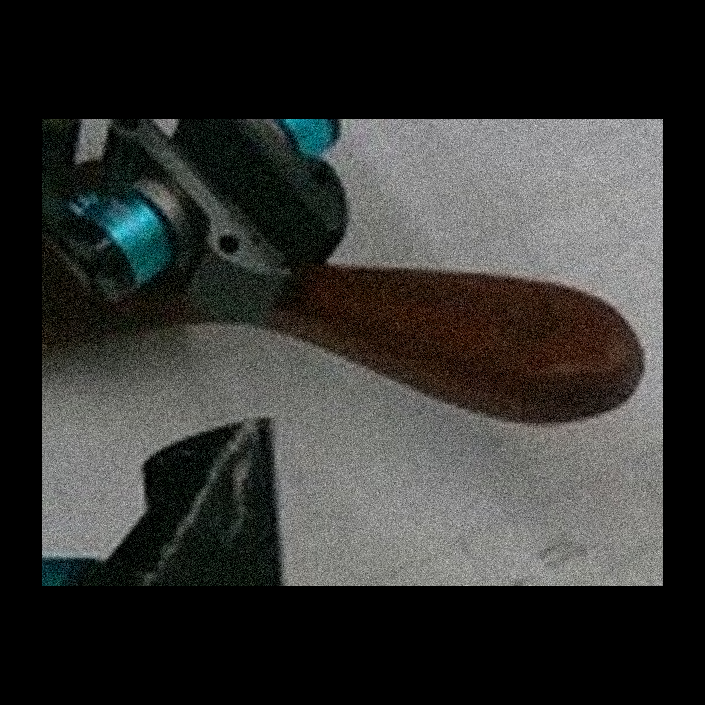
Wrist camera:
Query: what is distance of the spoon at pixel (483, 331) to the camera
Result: 16.0 cm
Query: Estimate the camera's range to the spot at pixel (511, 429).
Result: 21.0 cm
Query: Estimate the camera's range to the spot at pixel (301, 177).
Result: 19.4 cm
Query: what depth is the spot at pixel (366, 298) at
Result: 17.8 cm
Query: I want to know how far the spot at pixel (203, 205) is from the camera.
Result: 18.6 cm
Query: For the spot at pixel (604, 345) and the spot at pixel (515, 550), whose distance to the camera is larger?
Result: the spot at pixel (515, 550)
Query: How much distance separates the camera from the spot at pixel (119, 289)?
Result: 18.7 cm
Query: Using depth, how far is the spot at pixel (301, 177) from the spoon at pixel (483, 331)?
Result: 5.3 cm
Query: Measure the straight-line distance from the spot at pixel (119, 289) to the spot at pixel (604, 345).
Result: 8.7 cm
